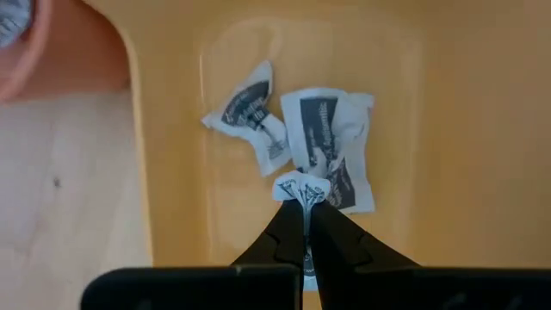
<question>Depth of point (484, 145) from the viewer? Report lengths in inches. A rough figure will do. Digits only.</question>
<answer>4</answer>
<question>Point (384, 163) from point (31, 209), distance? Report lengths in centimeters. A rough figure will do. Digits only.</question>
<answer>20</answer>
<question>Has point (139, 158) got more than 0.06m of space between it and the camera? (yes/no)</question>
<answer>Yes.</answer>
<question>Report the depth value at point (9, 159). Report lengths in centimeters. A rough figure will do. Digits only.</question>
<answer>16</answer>
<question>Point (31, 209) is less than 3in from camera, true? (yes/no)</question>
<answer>No.</answer>
